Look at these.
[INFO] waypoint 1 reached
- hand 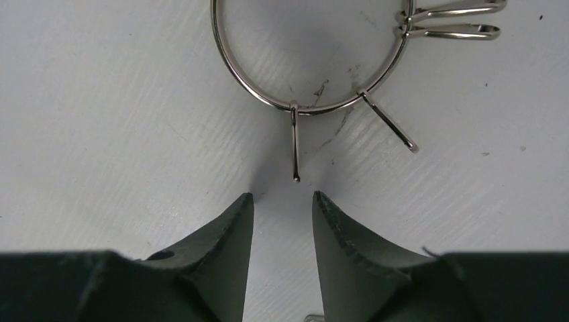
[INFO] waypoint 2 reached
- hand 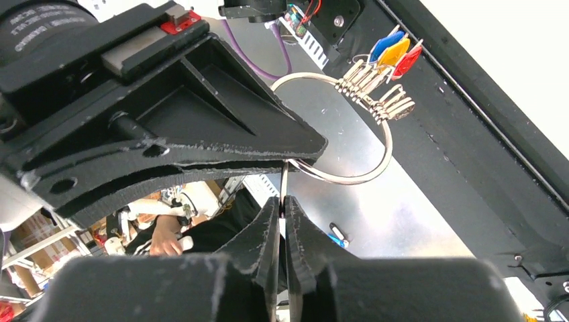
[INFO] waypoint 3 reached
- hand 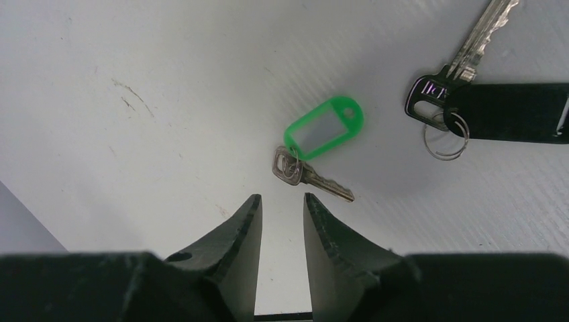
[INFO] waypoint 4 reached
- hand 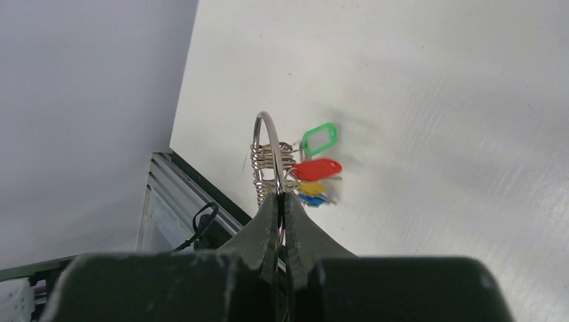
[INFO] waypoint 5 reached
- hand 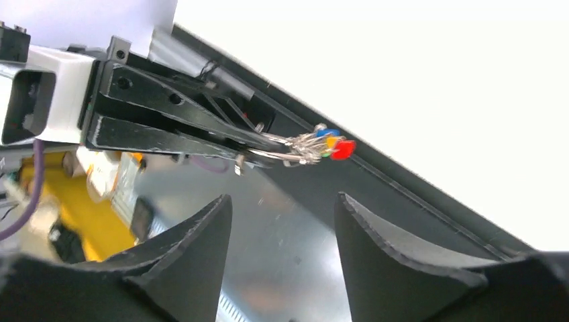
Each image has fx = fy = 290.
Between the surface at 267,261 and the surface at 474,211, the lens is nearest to the surface at 474,211.
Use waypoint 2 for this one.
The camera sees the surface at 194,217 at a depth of 101.5 centimeters.
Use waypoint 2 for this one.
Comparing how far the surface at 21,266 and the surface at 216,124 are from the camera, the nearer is the surface at 216,124.
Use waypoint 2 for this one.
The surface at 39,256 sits 220.8 centimeters from the camera.
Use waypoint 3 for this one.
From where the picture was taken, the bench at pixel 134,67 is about 20.5 centimeters away.
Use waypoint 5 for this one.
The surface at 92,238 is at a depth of 216.0 centimeters.
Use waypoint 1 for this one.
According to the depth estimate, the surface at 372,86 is 13.1 centimeters from the camera.
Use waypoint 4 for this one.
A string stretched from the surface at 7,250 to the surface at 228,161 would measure 41.9 centimeters.
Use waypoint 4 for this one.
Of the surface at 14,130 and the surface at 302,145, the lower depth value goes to the surface at 302,145.
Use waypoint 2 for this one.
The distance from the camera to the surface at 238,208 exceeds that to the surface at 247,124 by 88.5 centimeters.
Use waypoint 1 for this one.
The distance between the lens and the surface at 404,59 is 12.7 centimeters.
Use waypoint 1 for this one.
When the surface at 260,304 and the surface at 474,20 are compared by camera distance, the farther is the surface at 260,304.
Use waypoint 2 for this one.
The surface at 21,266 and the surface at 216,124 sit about 292.9 centimeters from each other.
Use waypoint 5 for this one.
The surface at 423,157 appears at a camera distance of 40.7 centimeters.
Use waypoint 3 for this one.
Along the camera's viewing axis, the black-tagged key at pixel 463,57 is 10.5 centimeters out.
